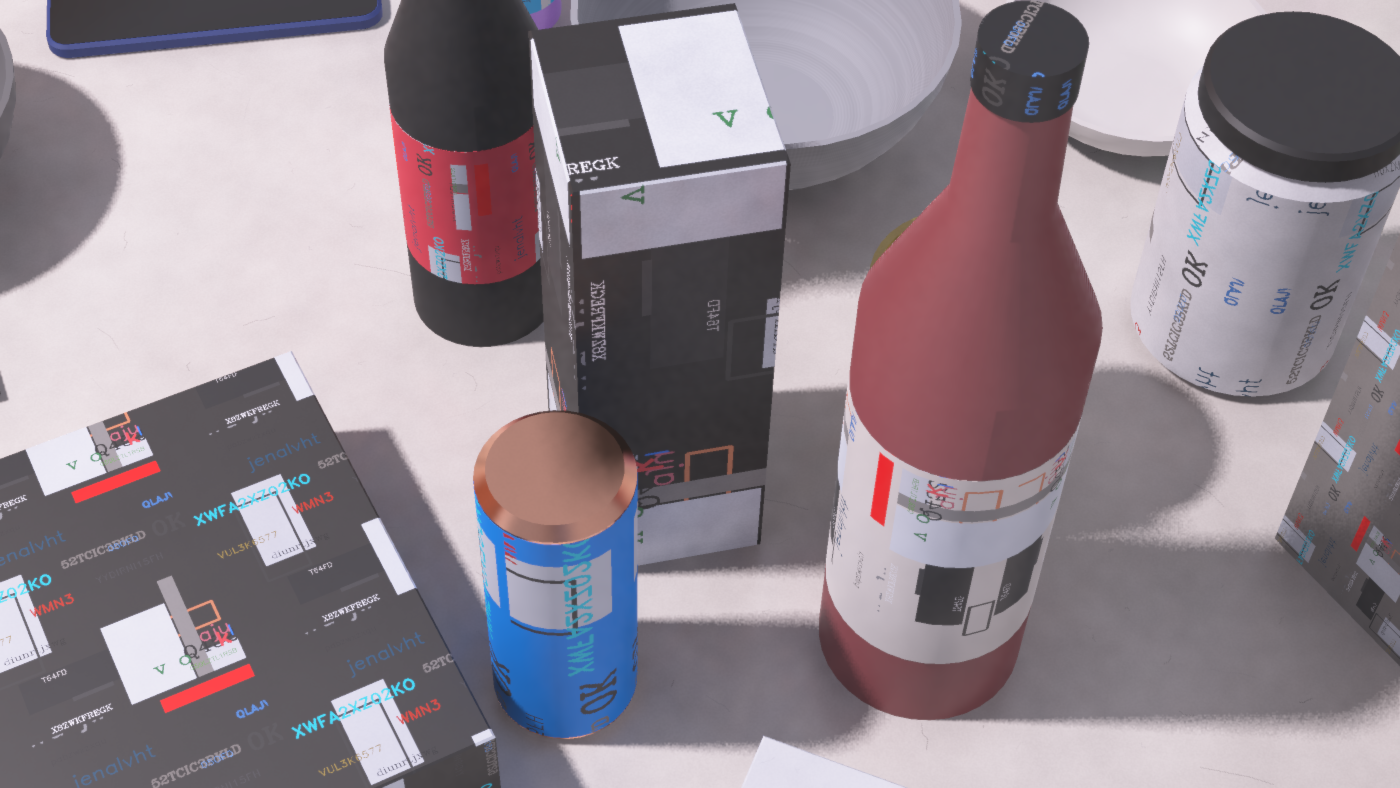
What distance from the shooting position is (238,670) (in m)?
0.741

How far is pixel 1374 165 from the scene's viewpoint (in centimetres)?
79.1

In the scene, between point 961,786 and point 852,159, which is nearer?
point 961,786

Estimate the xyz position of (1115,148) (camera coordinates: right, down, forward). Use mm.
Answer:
(182, -107, 947)

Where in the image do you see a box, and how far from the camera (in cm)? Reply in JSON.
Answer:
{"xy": [664, 259], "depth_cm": 69.7}

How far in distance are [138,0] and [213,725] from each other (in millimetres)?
423

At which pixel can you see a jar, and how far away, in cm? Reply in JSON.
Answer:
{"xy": [1270, 203], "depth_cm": 80.0}

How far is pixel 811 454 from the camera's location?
0.870 meters

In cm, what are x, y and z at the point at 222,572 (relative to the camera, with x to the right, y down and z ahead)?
(-16.9, 6.3, 76.5)

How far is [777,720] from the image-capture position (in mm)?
794

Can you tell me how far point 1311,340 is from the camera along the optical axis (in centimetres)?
86.4

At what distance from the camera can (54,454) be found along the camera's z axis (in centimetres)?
79.5

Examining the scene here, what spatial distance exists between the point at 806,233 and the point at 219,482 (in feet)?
0.947

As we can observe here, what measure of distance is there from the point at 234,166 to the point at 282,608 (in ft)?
0.905

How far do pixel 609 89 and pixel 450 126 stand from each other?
0.406 feet

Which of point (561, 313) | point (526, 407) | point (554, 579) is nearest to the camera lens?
point (554, 579)

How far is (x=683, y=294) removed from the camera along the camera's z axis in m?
0.713

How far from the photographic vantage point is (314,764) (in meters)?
0.719

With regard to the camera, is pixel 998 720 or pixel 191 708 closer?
pixel 191 708
